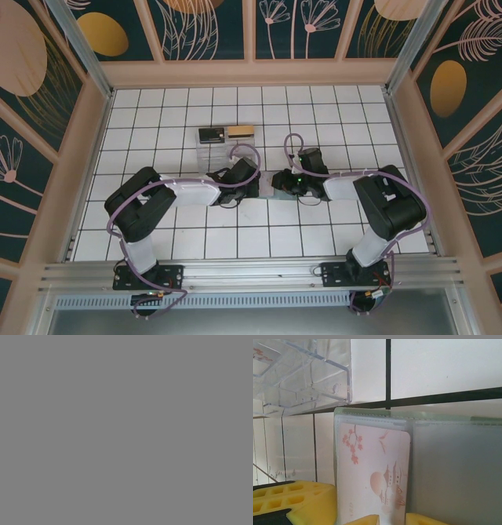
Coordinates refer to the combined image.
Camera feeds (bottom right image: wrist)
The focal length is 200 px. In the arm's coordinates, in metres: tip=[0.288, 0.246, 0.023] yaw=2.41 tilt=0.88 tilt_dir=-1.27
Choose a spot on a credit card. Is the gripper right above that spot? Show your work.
Credit card: at (372, 465)
Spot straight below the gripper: (406, 519)
Gap right in the image ≈ -0.023 m
Gap up in the image ≈ 0.027 m
Image right, in the arm's axes = (cos(yaw), sin(yaw)) = (cos(2.41), sin(2.41)) = (-0.744, 0.668)
Image up, in the arm's axes = (-sin(yaw), cos(yaw)) = (-0.668, -0.744)
Move = gap right × image right + gap up × image up = -0.023 × (-0.744, 0.668) + 0.027 × (-0.668, -0.744) = (-0.001, -0.035) m
New position = tip + move = (0.288, 0.246) + (-0.001, -0.035) = (0.287, 0.211) m
Length of the move = √((-0.001)² + (-0.035)²) = 0.035 m
Lined up (within 0.02 m)? 0.035 ≥ 0.02, so no
